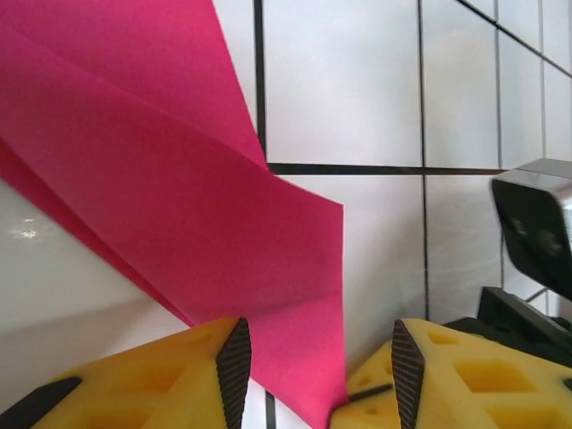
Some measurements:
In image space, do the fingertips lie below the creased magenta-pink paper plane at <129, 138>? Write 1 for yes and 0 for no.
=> 1.
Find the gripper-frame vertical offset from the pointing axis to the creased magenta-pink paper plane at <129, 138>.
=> 4.1cm up.
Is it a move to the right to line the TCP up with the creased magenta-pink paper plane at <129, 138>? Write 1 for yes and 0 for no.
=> 0
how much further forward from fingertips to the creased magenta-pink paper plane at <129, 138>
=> 2.4cm.
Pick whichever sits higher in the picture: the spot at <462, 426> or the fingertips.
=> The fingertips.
